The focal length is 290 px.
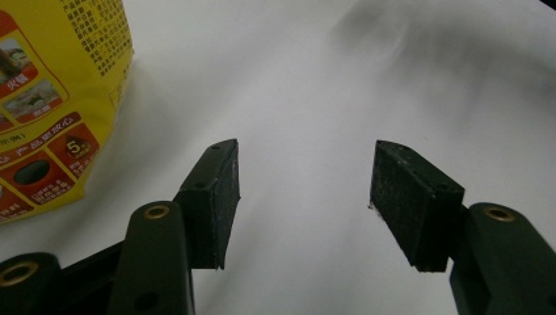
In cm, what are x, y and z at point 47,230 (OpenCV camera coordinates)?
(-11.0, 3.4, 13.4)

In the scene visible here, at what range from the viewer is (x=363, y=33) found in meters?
0.26

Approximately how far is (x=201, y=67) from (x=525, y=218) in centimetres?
18.9

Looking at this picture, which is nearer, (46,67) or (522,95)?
(46,67)

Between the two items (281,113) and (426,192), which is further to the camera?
(281,113)

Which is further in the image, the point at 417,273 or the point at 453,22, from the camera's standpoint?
the point at 453,22

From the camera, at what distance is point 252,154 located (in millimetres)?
179

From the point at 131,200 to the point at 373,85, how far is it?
193 millimetres

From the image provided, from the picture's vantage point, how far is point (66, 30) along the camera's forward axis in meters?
0.09

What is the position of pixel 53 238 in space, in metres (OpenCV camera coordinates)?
(-0.106, 0.038, 0.133)

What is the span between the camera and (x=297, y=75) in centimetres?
21.7

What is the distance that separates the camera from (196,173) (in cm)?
8.2

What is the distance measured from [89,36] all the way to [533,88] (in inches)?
14.65

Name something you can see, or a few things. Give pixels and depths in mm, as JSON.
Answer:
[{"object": "pouch", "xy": [46, 99], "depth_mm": 98}]

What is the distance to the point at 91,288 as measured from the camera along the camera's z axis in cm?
6.3

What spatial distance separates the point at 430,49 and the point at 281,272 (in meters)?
0.25

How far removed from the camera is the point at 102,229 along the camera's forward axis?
140 millimetres

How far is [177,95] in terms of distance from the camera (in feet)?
0.60
